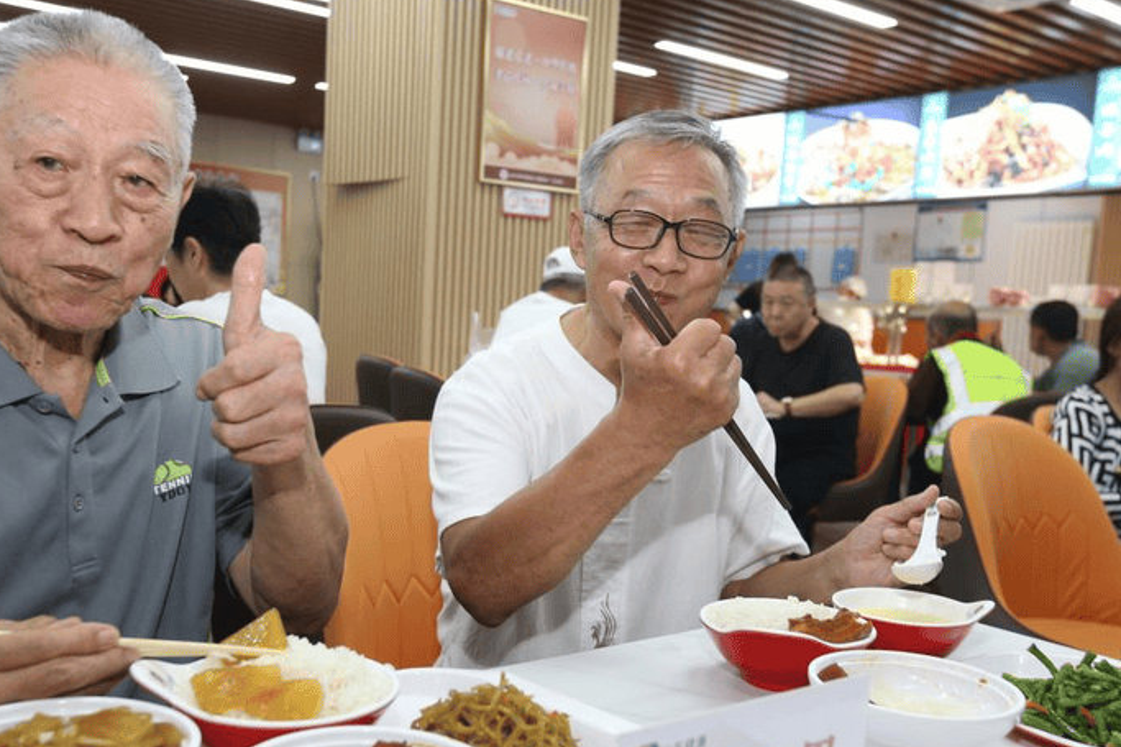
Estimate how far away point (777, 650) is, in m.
1.359
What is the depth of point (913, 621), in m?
1.531
